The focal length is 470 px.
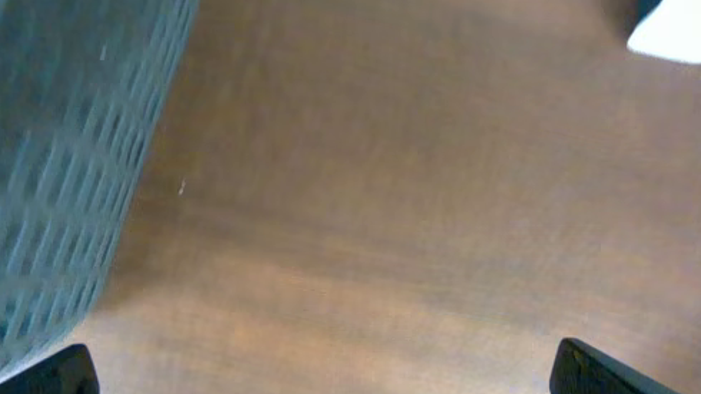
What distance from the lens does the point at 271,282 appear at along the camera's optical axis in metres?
0.387

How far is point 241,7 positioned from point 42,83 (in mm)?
278

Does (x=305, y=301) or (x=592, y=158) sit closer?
(x=305, y=301)

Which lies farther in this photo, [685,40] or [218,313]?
[685,40]

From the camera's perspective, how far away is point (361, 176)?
0.409m

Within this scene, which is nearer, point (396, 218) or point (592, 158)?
point (396, 218)

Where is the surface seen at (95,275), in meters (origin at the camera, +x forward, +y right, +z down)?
(0.338, -0.192, 0.059)

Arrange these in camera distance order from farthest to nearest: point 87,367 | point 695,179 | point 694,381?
point 695,179, point 694,381, point 87,367

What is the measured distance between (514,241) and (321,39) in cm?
25.0

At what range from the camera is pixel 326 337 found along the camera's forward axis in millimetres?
385

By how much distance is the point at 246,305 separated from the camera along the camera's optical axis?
1.254 ft

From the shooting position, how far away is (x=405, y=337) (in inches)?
15.44

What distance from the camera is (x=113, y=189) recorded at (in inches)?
12.12

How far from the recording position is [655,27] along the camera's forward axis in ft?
1.394

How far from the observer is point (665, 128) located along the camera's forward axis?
0.447m

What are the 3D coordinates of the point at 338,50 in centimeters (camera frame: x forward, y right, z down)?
(42.5, -1.2, -13.3)

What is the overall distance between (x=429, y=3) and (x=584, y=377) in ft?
1.369

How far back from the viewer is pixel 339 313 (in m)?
0.389

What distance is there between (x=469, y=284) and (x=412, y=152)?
125 millimetres

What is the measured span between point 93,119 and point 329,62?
0.232 meters

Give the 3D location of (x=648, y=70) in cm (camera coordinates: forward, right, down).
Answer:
(45.4, 28.3, -12.0)

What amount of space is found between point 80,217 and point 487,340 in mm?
325

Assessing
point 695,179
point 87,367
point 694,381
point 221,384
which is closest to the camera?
point 87,367
